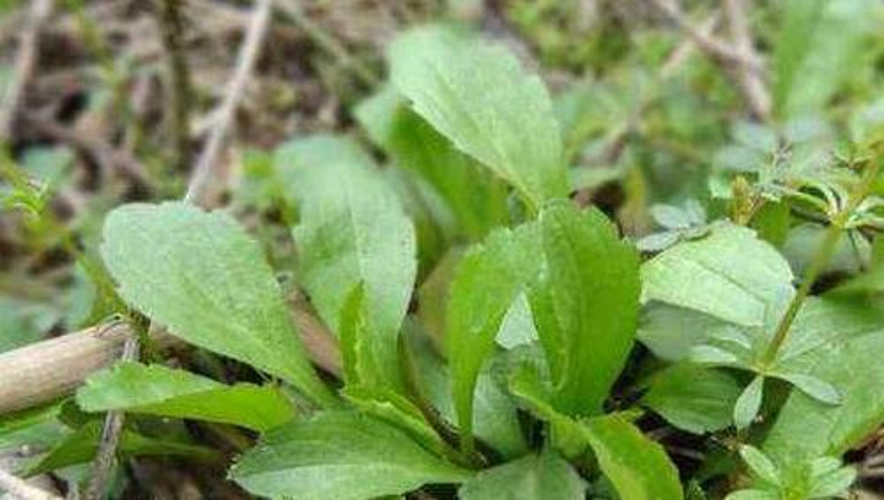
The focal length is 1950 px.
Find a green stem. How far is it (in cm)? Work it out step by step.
Pixel: (821, 260)
Edge pixels: (762, 364), (877, 159)
Size in pixels = √((877 - 762)² + (364 - 159)²) = 235 px
Physical size ≈ 4.4 cm
Distance = focal length · physical size / size in pixels = 1950 · 4.4 / 235 = 36.5 cm
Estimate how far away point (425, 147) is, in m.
0.48
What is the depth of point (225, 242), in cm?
40.2
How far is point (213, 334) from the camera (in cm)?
38.8
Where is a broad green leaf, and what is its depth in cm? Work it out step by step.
Pixel: (352, 248)
Edge pixels: (319, 136), (393, 386)
Size in pixels = √((393 - 319)² + (386 - 136)²) = 261 px
Physical size ≈ 5.6 cm
Distance = focal length · physical size / size in pixels = 1950 · 5.6 / 261 = 41.8 cm
